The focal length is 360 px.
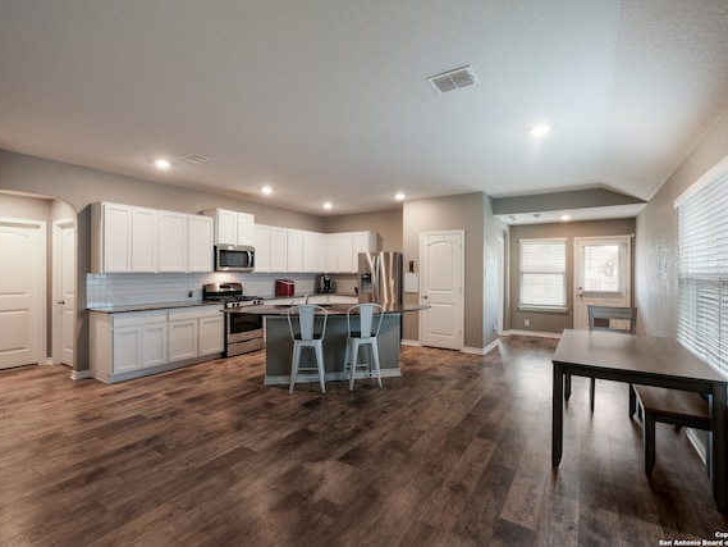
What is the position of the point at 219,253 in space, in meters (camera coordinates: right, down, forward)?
(-2.24, -0.32, 5.62)

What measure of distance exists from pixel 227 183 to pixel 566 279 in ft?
20.9

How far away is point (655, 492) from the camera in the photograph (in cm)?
221

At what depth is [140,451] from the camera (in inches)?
105

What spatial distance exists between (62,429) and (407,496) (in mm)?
2909

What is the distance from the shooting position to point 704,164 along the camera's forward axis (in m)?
2.72

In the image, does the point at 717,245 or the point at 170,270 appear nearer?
the point at 717,245

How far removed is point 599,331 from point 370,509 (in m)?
2.99

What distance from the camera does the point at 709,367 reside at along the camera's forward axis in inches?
91.8

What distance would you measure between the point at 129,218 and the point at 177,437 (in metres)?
3.02

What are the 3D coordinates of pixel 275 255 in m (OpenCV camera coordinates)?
(-1.62, -0.33, 6.65)

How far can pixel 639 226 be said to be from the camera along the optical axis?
606cm

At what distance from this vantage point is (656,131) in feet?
9.40

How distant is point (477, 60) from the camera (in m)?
2.21

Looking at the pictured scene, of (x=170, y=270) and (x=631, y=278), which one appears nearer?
(x=170, y=270)

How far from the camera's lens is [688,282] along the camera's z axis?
10.4ft

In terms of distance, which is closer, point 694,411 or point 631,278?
point 694,411

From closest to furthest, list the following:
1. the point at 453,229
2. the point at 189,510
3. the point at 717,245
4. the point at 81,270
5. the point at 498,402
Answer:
the point at 189,510 → the point at 717,245 → the point at 498,402 → the point at 81,270 → the point at 453,229

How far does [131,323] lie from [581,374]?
4.70 metres

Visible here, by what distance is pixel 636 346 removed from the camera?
114 inches

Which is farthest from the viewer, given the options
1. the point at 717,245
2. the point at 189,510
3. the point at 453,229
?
the point at 453,229

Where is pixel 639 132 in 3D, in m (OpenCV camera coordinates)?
(2.26, -1.16, 3.03)

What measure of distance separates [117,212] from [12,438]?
2.64 meters
